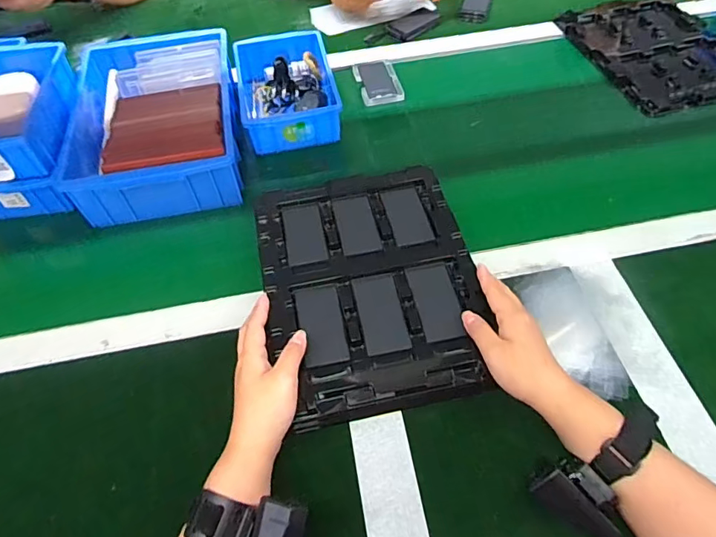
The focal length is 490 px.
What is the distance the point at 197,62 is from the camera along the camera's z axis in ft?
2.259

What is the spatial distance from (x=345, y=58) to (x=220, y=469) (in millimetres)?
667

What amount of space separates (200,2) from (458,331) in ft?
2.762

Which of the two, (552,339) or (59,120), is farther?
(59,120)

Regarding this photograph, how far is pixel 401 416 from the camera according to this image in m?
0.464

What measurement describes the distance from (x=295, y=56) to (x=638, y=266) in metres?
0.572

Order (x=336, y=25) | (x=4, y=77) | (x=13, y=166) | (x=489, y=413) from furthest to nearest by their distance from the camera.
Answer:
(x=336, y=25) > (x=4, y=77) > (x=13, y=166) > (x=489, y=413)

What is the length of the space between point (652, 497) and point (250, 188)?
1.823 feet

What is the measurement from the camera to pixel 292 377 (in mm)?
418

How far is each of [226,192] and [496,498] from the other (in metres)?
0.448

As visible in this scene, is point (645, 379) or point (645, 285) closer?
point (645, 379)

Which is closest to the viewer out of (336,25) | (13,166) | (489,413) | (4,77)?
(489,413)

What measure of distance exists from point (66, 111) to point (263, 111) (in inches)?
10.07

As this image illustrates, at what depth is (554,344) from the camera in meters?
0.501

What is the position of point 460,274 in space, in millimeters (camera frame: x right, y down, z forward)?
(105, 7, 507)

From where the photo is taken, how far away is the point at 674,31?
0.829 m

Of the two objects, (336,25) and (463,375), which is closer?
(463,375)

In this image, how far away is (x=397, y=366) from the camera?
45.5 cm

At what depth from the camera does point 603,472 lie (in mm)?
381

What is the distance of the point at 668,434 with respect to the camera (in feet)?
1.469

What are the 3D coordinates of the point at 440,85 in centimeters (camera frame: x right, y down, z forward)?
(12.8, -28.6, 76.8)

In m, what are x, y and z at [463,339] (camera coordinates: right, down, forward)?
(0.099, 0.067, 0.463)

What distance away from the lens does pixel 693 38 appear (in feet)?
2.672
